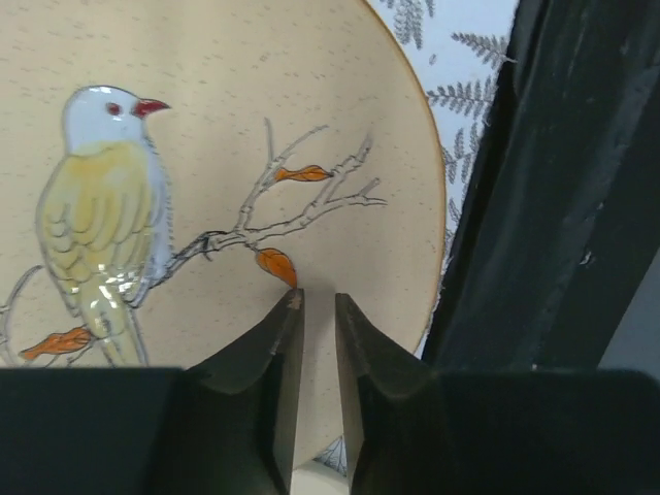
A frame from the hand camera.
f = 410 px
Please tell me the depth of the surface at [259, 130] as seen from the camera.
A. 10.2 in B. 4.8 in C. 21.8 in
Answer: B.
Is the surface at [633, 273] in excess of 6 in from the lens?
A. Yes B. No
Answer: A.
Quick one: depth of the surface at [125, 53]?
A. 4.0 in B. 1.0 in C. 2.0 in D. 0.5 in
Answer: A.
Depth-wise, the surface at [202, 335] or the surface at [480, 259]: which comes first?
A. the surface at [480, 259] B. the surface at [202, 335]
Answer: B.
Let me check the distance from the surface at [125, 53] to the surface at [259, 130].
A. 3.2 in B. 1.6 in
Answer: B.
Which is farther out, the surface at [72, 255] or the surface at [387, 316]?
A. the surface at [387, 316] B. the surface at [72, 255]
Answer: A.
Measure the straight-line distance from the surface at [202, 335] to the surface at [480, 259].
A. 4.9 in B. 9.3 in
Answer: A.
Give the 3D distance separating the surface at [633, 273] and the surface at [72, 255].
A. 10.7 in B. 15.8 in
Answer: A.
